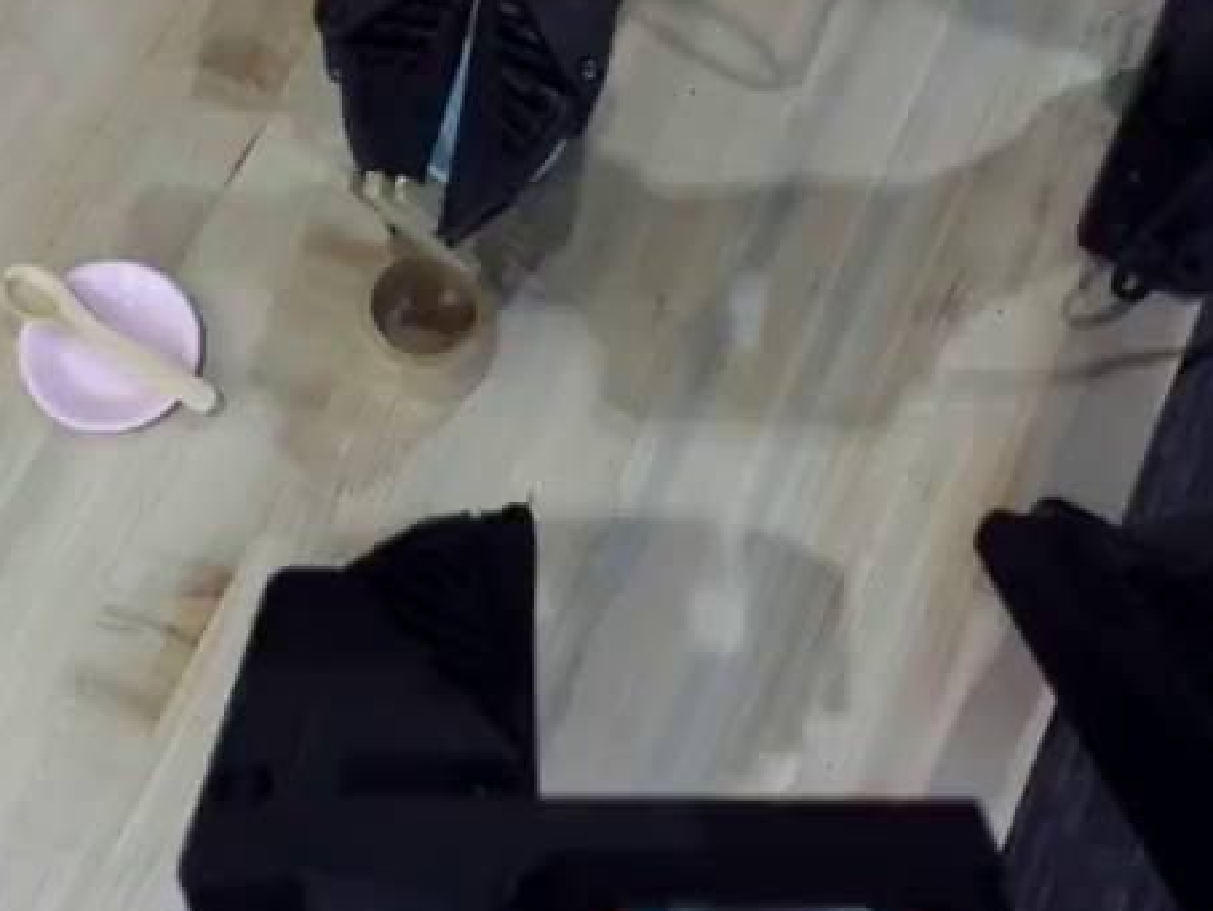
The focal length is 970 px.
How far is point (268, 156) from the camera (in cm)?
46.4
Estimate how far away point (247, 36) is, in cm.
47.4
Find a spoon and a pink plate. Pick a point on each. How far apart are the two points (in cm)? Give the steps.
Spoon: pixel (38, 297), depth: about 43.6 cm
Pink plate: pixel (84, 391), depth: about 43.7 cm
Gap across the image: about 4.6 cm
Depth gap = 43.7 - 43.6 = 0.1 cm
Straight-line distance = sqrt(gap across the image^2 + depth gap^2) = sqrt(4.6^2 + 0.1^2) = 4.6 cm
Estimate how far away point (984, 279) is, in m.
0.472
